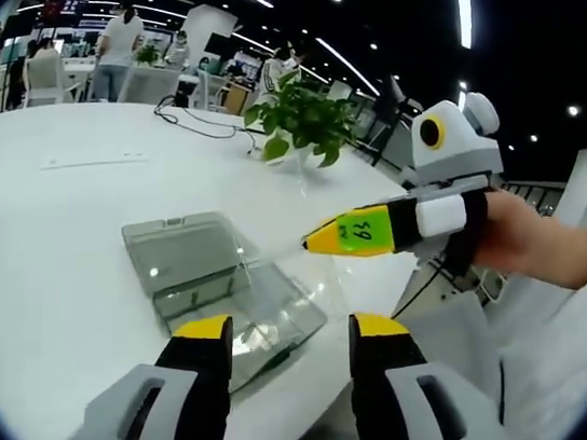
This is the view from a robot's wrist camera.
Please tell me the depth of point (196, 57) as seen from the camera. 112.0 in
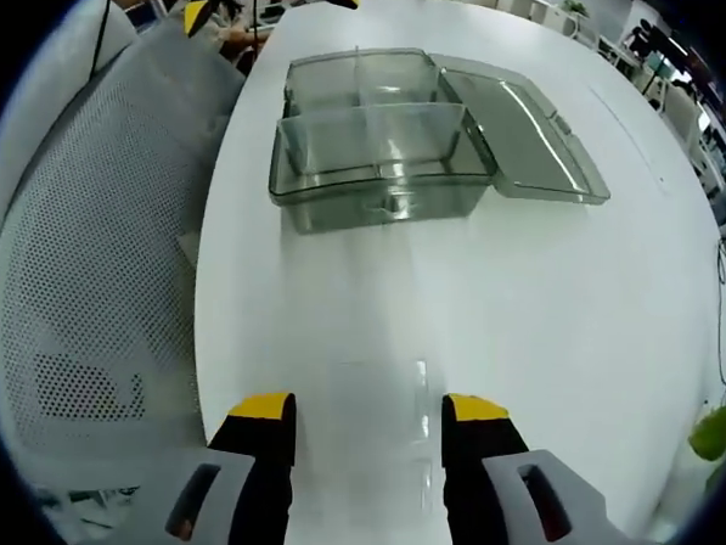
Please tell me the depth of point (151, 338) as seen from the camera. 4.9 in
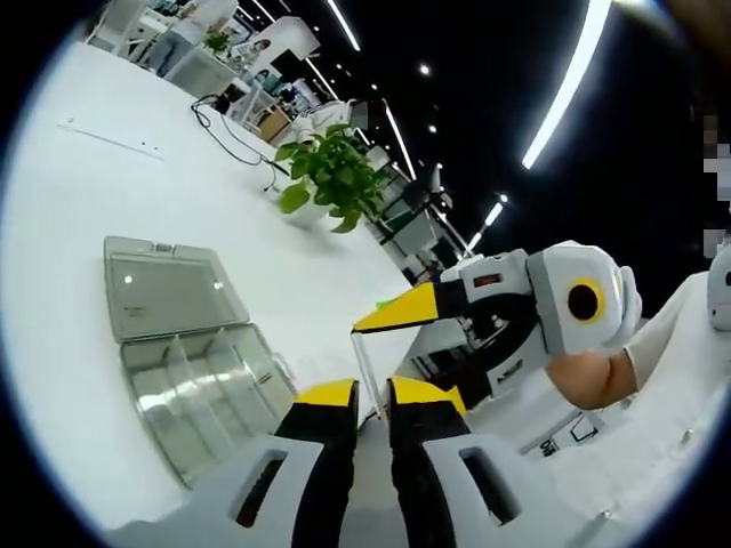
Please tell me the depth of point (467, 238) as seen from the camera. 218.9 in
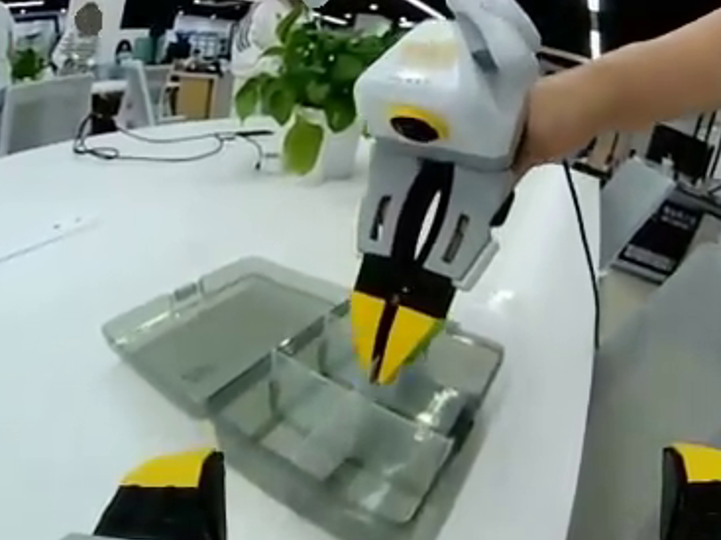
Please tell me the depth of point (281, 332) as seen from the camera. 11.6 in
